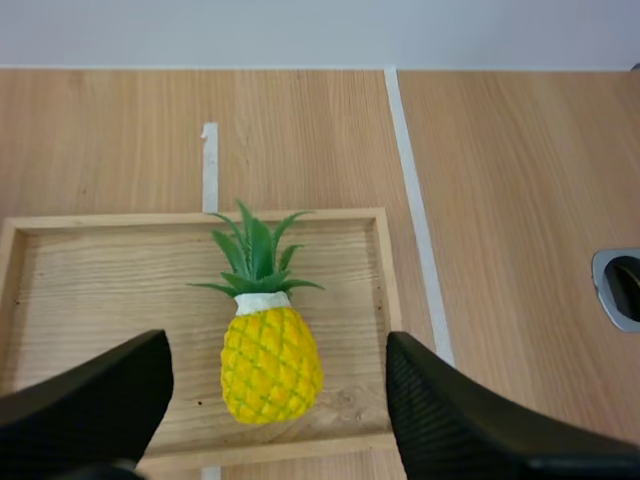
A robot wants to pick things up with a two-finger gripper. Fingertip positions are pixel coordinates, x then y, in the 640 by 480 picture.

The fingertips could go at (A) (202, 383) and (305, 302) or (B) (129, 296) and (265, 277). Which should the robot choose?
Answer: A

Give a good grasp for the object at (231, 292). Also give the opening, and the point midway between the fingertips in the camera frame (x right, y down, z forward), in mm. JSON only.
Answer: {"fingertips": [[213, 330], [317, 316]], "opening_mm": 62, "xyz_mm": [-33, 47, 230]}

